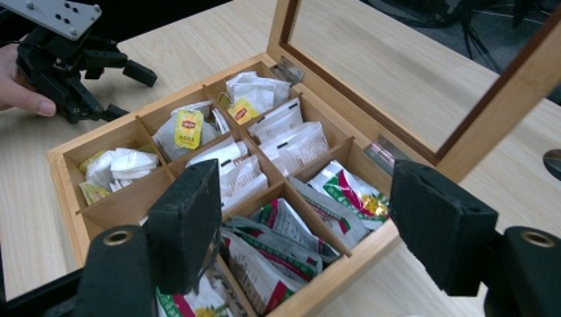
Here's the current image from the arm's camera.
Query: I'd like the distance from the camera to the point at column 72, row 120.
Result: approx. 30.3 cm
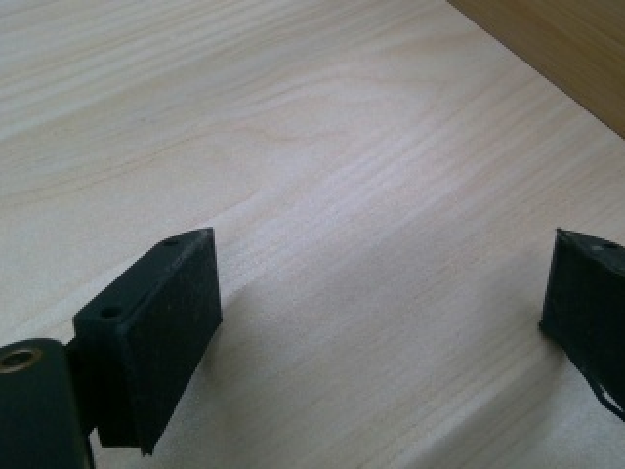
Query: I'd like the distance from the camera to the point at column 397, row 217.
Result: approx. 11.7 cm
